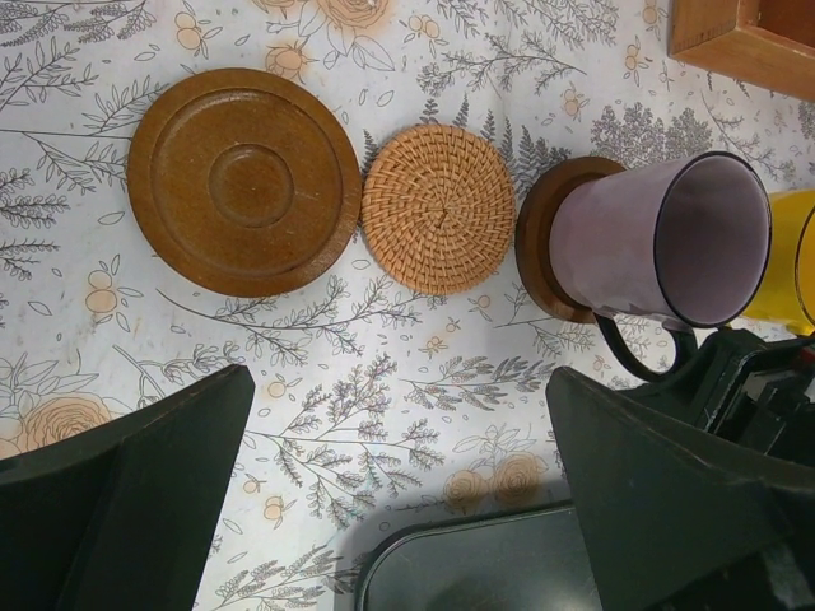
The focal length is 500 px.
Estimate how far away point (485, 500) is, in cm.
32.8
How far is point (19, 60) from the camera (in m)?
0.208
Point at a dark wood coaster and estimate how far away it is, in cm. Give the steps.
Position in the image: (245, 183)
Edge pixels: (129, 182), (361, 182)
Size in the image = 361 - 129 = 232 px
Real size ≈ 10.8 cm
Distance from the camera = focal length × real size / size in the image = 500 × 10.8 / 232 = 23.3 cm
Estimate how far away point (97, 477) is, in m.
0.076
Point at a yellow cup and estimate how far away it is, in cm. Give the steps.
Position in the image: (785, 298)
Edge pixels: (779, 194), (779, 321)
Size in the image = 321 - 194 = 127 px
Real size ≈ 8.0 cm
Distance from the camera = focal length × real size / size in the image = 500 × 8.0 / 127 = 31.5 cm
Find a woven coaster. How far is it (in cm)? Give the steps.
Position in the image: (439, 194)
Edge pixels: (438, 125), (438, 293)
Size in the image = 293 - 125 = 168 px
Real size ≈ 9.5 cm
Distance from the camera = focal length × real size / size in the image = 500 × 9.5 / 168 = 28.3 cm
